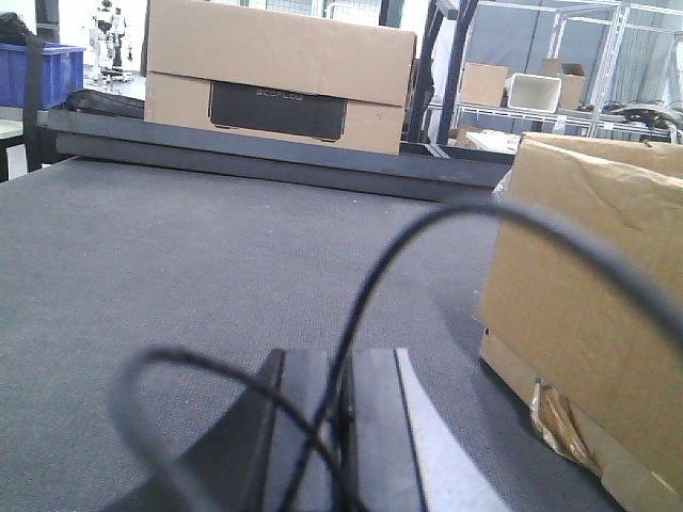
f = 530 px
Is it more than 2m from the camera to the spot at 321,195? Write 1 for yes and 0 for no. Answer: 0
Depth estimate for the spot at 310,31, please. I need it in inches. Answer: 41.0in
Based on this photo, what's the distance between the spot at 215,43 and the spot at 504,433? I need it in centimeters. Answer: 89.3cm
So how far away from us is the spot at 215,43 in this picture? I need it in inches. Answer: 40.4in
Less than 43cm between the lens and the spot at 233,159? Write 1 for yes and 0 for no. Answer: 0
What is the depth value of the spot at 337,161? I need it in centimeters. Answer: 103.8cm
